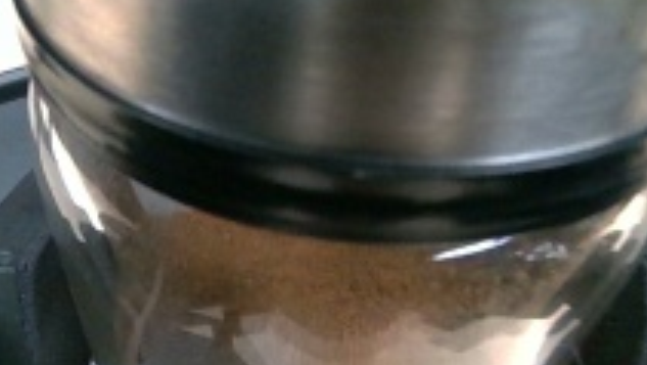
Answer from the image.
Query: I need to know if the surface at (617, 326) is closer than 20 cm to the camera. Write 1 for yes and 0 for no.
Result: 1
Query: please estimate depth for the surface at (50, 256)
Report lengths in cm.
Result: Somewhere near 7.5 cm.
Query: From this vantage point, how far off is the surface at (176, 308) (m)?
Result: About 0.064 m.
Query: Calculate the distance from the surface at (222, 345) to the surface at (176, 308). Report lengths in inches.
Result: Estimated: 0.2 in.
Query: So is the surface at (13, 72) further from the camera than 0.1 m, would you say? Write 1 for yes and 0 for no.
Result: 1
